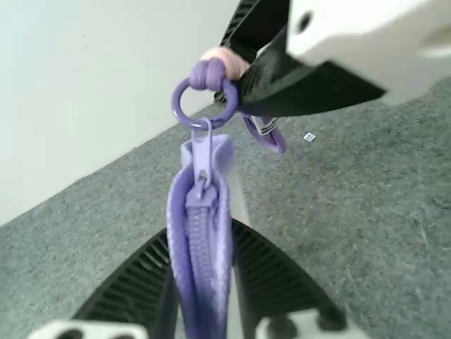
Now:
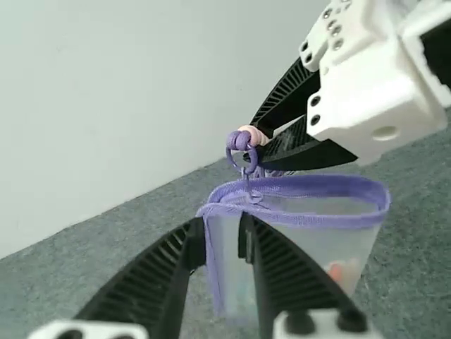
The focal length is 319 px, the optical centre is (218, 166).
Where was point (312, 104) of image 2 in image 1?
moved
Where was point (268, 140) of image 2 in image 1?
moved
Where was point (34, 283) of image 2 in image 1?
[49, 243]
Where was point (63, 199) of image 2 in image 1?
[69, 149]
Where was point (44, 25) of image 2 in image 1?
out of view
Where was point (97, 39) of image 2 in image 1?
out of view
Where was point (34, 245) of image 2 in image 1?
[45, 202]
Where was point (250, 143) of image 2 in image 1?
moved
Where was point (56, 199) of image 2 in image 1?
[61, 149]
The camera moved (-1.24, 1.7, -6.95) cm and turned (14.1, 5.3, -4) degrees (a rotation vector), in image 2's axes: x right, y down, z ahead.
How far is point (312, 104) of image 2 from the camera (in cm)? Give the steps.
Match in image 1: it moved, so can't triangulate
Depth by eye ≈ 14.5 cm
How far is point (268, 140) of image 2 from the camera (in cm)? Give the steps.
Match in image 1: it moved, so can't triangulate
Depth by eye ≈ 19.7 cm
